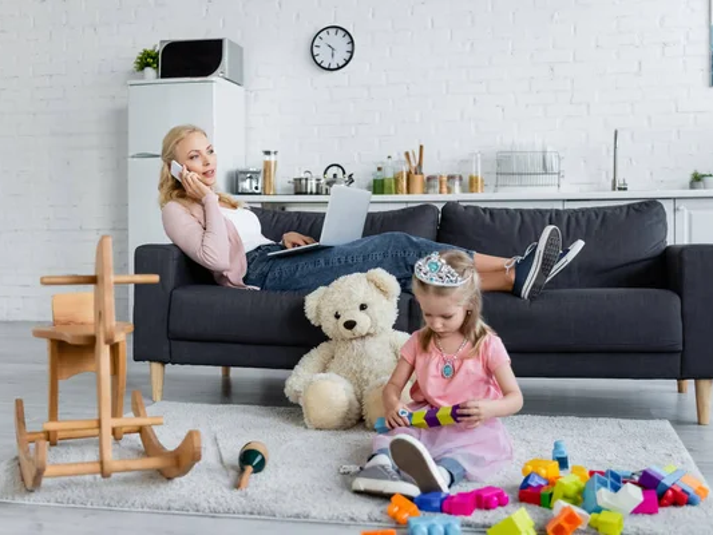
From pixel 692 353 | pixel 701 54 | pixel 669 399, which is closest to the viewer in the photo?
pixel 692 353

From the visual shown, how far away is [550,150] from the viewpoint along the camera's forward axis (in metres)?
5.03

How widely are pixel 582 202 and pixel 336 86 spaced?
182cm

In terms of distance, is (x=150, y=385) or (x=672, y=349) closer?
(x=672, y=349)

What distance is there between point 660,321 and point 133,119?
12.0ft

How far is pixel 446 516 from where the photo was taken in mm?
1581

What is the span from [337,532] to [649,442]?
108 cm

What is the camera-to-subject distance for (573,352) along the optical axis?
8.58 ft

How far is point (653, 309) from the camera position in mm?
2557

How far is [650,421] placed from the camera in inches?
98.9

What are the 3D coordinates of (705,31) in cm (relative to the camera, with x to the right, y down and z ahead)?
(208, -141, 495)

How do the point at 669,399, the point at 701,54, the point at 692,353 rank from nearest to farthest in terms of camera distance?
the point at 692,353, the point at 669,399, the point at 701,54

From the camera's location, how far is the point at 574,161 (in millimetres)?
5102

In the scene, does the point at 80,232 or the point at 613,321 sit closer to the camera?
the point at 613,321

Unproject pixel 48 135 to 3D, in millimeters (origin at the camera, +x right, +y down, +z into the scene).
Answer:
(-2157, -924, 5840)

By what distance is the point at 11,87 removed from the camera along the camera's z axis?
5.87 metres

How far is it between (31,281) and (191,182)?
346 cm

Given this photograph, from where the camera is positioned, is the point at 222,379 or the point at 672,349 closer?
the point at 672,349

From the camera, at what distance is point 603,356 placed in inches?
103

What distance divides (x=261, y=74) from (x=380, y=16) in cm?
87

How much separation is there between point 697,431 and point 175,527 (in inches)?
63.8

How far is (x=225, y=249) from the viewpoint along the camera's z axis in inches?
115

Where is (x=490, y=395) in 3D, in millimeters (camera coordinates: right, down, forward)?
(329, 314, 2045)
